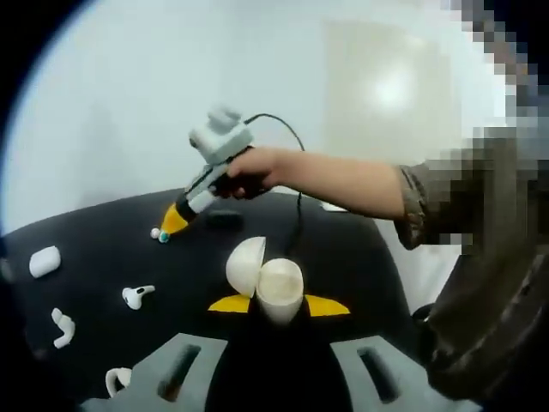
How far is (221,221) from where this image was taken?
0.28 meters

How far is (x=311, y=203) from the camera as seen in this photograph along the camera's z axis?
1.826 ft

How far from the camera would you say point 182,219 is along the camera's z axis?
209mm

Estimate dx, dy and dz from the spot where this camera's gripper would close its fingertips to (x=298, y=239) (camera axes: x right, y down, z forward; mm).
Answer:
(29, -9, 143)

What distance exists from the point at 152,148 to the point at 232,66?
0.54 meters

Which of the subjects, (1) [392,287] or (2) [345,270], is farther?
(2) [345,270]

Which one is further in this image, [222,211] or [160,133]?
[160,133]

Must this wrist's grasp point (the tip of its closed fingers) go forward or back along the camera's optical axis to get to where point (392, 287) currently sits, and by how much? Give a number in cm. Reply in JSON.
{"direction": "forward", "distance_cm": 2.6}

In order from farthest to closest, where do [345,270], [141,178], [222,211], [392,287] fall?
[141,178], [222,211], [345,270], [392,287]

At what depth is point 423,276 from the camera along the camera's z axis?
564mm

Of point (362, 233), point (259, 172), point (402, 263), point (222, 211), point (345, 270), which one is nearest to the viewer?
point (345, 270)

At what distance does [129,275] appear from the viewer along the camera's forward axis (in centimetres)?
12.2

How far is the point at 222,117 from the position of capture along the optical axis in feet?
0.60

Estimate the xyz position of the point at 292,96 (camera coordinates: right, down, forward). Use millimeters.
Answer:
(47, -451, 614)

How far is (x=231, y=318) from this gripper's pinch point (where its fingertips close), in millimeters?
51

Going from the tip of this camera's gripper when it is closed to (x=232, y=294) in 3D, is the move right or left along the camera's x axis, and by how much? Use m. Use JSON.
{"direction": "left", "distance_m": 0.037}

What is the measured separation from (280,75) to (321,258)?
2.404 feet

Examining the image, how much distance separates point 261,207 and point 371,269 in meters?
0.31

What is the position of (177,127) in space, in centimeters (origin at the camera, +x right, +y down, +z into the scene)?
(-39.5, -32.0, 56.2)

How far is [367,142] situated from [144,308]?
0.72 metres

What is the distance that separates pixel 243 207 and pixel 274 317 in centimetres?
35.9

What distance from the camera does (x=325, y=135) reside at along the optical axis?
62.1 cm

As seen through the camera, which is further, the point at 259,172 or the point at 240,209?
the point at 240,209

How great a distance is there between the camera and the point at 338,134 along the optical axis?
0.60 m

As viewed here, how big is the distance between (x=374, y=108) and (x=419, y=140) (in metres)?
0.21

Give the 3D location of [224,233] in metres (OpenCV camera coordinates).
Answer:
(-0.083, 0.034, 0.259)

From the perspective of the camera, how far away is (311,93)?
589 mm
